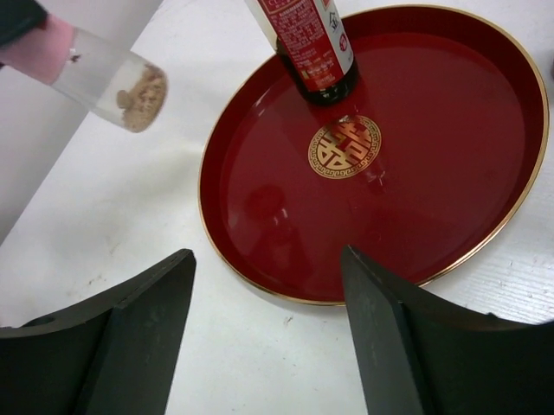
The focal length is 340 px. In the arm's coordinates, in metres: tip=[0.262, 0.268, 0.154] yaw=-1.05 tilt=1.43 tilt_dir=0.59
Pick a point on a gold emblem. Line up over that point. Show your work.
Gold emblem: pixel (344, 147)
Where the gripper would land: (354, 317)
Gap right in the image ≈ 0.013 m (measured in the arm's xy plane; from this camera angle, the point appears left of the landing spot)
Gap up in the image ≈ 0.152 m
Image right, in the arm's axes = (cos(yaw), sin(yaw)) = (cos(-1.05), sin(-1.05)) = (0.498, -0.867)
Image up, in the arm's axes = (-sin(yaw), cos(yaw)) = (0.867, 0.498)
Move = gap right × image right + gap up × image up = 0.013 × (0.498, -0.867) + 0.152 × (0.867, 0.498) = (0.138, 0.064) m
Target = tip + move = (0.262, 0.268) + (0.138, 0.064) = (0.400, 0.332) m
Distance to move = √(0.138² + 0.064²) = 0.152 m
Lined up already (within 0.02 m)? 0.152 ≥ 0.02, so no
